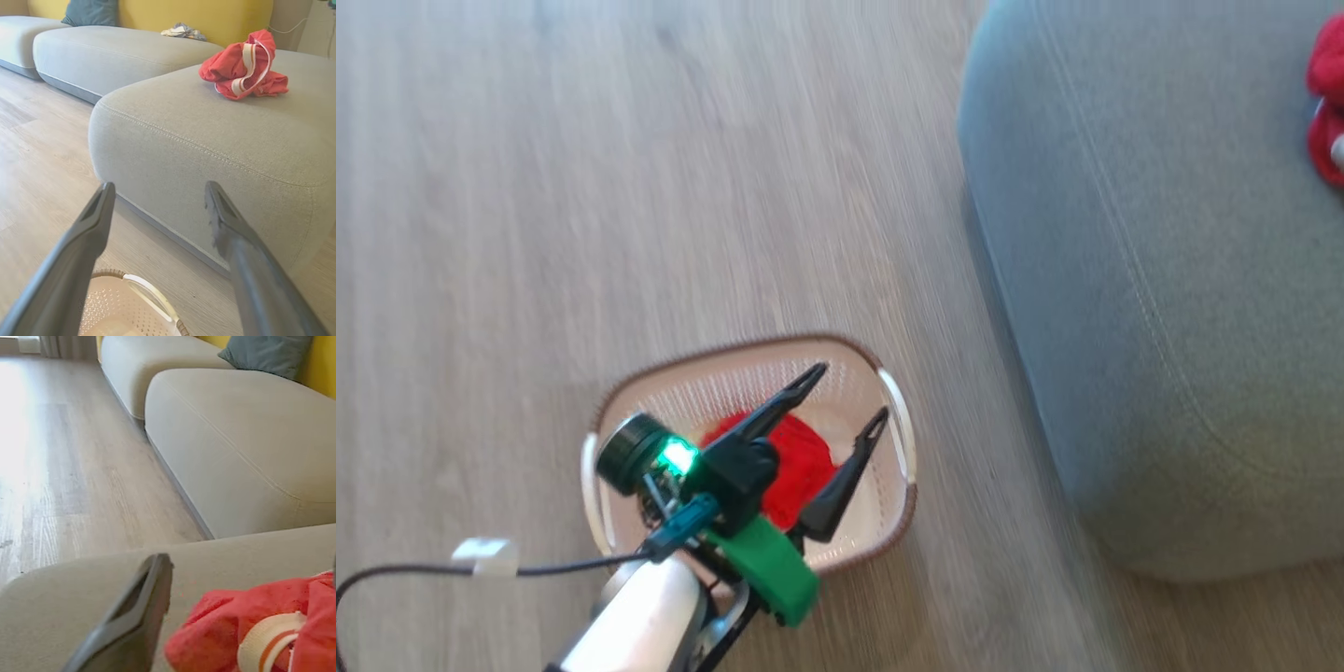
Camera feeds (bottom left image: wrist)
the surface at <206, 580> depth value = 43 cm
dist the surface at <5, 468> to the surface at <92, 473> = 30 cm
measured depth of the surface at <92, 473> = 153 cm
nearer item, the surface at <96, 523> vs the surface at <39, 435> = the surface at <96, 523>
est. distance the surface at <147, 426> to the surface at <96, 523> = 52 cm
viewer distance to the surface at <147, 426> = 160 cm
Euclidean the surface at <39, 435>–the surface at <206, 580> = 156 cm
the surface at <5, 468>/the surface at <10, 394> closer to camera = the surface at <5, 468>
